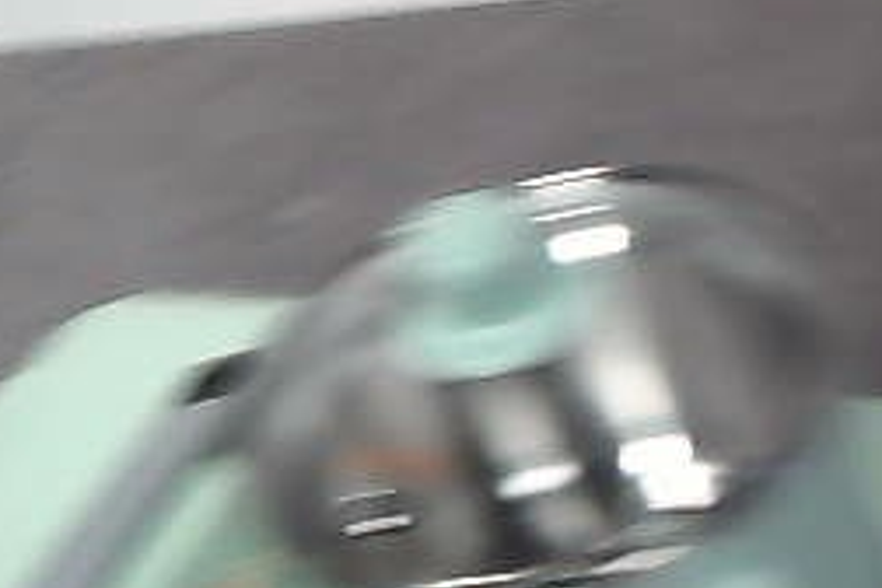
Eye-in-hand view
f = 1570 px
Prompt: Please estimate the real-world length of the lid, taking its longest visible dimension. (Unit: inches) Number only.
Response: 6

